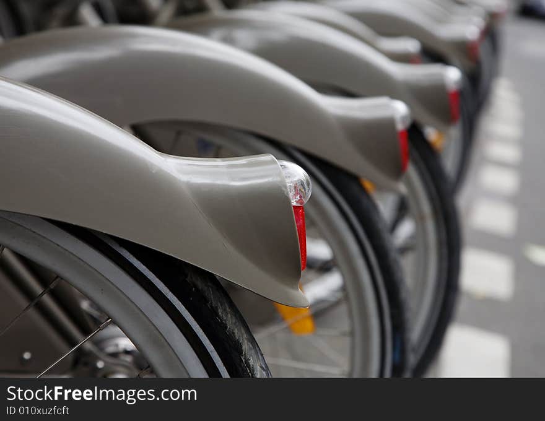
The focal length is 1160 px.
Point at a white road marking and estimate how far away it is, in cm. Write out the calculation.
Position in the image: (474, 353)
Opposite edges: (441, 351), (510, 356)
Size in pixels = sqrt((510 - 441)^2 + (356 - 351)^2) = 69 px
True size: about 14.4 cm
Depth = focal length * true size / size in pixels = 1160 * 14.4 / 69 = 242.1 cm
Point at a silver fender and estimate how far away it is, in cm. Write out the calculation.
Position in the image: (327, 59)
Opposite edges: (176, 20), (448, 104)
Size in pixels = sqrt((448 - 176)^2 + (104 - 20)^2) = 285 px
True size: about 50.1 cm
Depth = focal length * true size / size in pixels = 1160 * 50.1 / 285 = 203.9 cm
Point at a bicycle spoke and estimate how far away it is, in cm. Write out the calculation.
Position in the image: (77, 345)
Opposite edges: (36, 377), (111, 319)
Size in pixels = sqrt((111 - 36)^2 + (377 - 319)^2) = 95 px
True size: about 10.7 cm
Depth = focal length * true size / size in pixels = 1160 * 10.7 / 95 = 130.7 cm
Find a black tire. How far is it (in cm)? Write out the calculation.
Position in the image: (358, 225)
Opposite edges: (160, 123), (410, 371)
Size in pixels = sqrt((410 - 160)^2 + (371 - 123)^2) = 352 px
True size: about 53.3 cm
Depth = focal length * true size / size in pixels = 1160 * 53.3 / 352 = 175.6 cm
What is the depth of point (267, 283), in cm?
131.3
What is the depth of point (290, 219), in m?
1.31
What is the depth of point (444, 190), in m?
2.10
